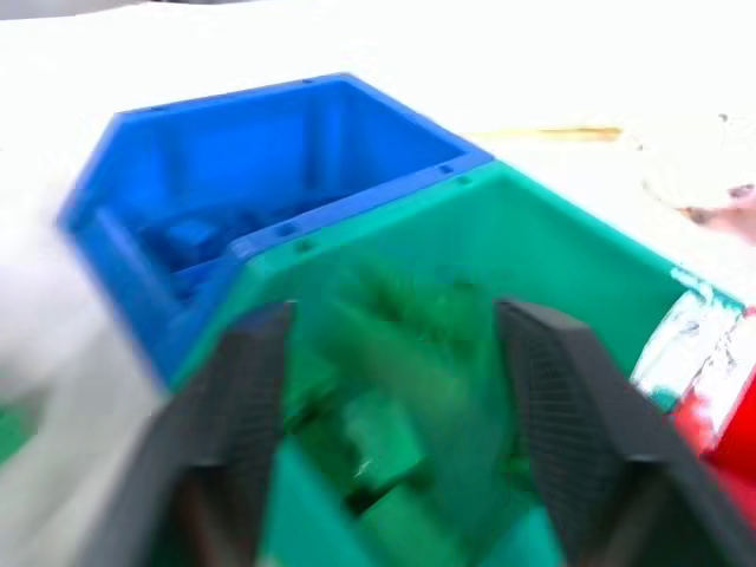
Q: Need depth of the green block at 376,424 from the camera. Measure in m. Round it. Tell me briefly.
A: 0.16 m or so.
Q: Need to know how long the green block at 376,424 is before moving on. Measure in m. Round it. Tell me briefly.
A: 0.03 m end to end.
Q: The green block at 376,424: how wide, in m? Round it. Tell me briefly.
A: Approximately 0.02 m.
